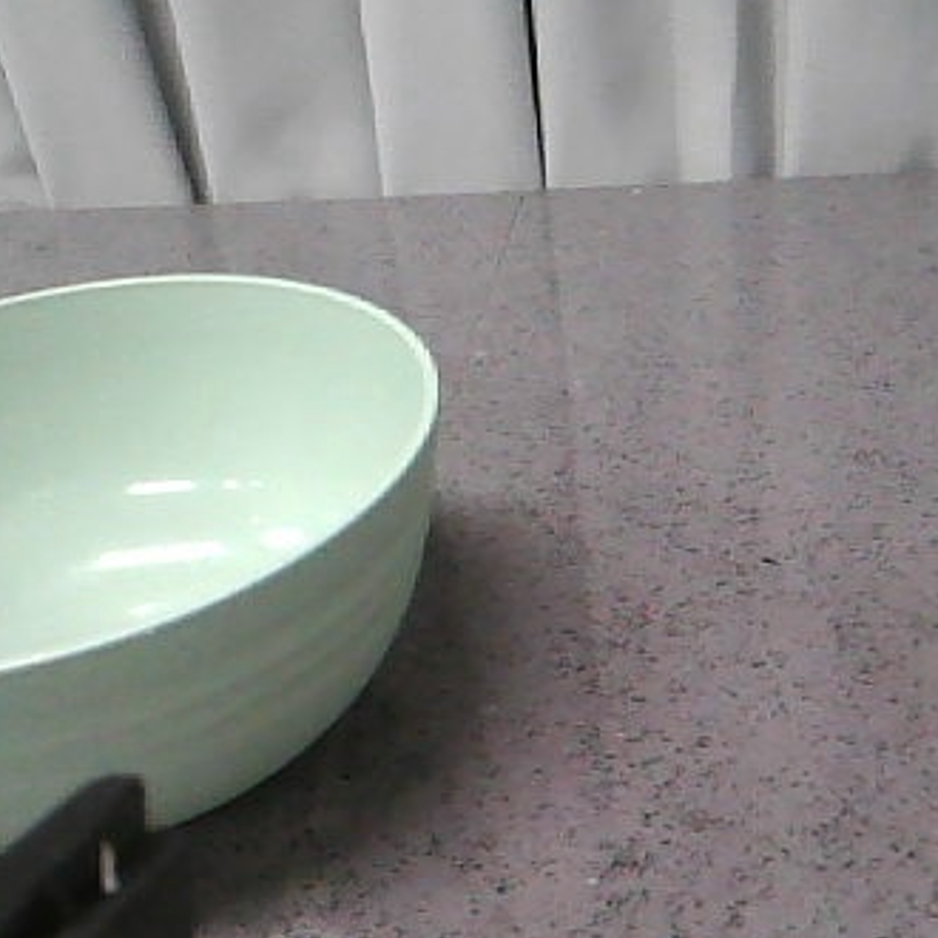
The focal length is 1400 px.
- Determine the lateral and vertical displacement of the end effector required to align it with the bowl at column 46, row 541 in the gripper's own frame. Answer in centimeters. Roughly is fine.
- 16 cm left, then 10 cm down
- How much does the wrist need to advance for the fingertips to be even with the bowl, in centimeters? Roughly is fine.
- approx. 31 cm
